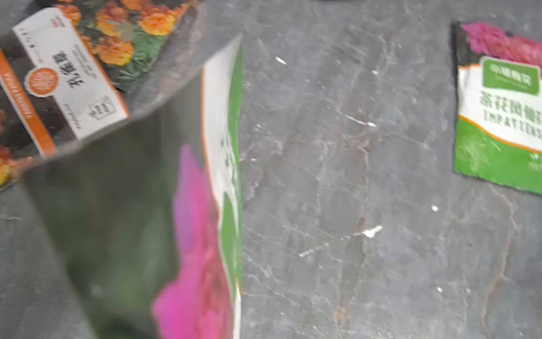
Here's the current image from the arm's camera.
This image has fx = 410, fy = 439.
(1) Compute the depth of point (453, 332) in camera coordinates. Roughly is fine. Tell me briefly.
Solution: 299 mm or so.
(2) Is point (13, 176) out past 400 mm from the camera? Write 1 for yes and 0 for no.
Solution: 0
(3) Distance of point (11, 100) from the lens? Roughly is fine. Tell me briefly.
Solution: It's 279 mm away.
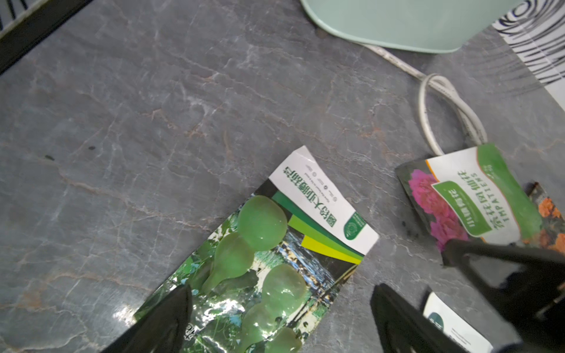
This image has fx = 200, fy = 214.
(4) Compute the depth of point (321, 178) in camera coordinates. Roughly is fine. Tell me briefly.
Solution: 188 mm or so.
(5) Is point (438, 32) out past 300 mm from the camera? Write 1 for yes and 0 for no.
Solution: 0
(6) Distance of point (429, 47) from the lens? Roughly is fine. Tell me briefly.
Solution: It's 223 mm away.
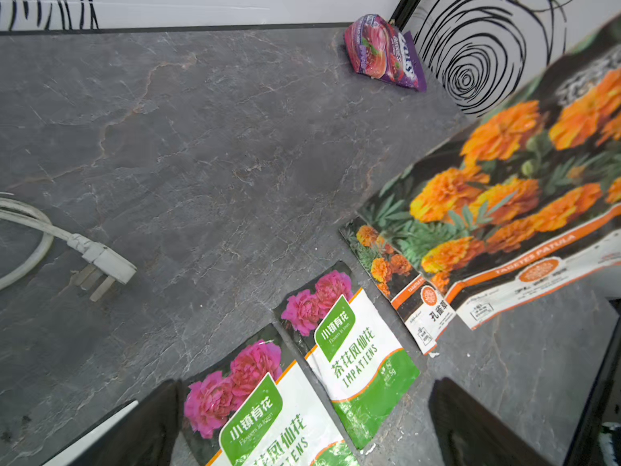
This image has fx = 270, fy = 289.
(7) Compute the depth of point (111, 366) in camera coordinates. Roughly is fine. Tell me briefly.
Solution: 211 mm or so.
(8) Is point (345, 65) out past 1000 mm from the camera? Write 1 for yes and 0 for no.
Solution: 0
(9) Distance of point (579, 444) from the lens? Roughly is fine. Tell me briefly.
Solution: It's 350 mm away.
